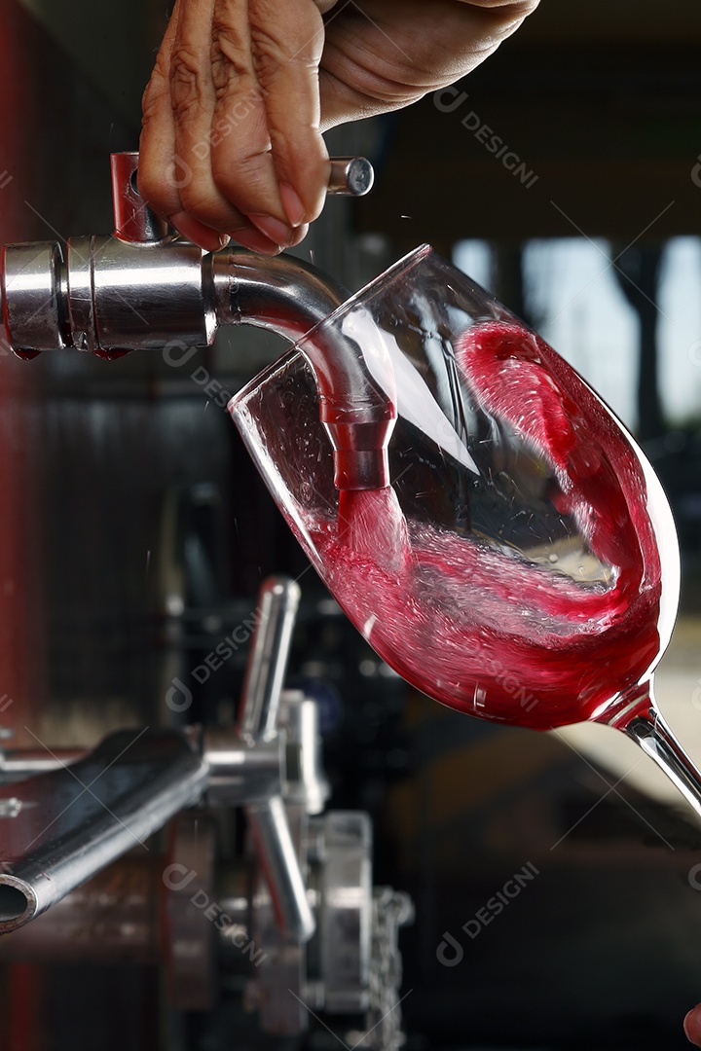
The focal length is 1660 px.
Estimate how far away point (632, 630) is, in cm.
46.8
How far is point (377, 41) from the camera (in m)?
0.549
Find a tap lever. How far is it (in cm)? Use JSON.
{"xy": [157, 226], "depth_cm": 46.3}
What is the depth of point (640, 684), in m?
0.479
